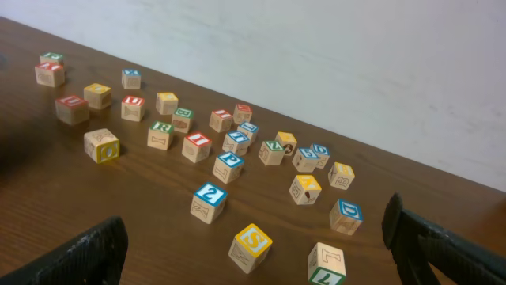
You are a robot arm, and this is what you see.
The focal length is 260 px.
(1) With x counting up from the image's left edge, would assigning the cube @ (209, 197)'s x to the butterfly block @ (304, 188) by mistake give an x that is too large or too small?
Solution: too small
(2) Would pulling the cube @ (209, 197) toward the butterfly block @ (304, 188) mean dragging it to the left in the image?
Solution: no
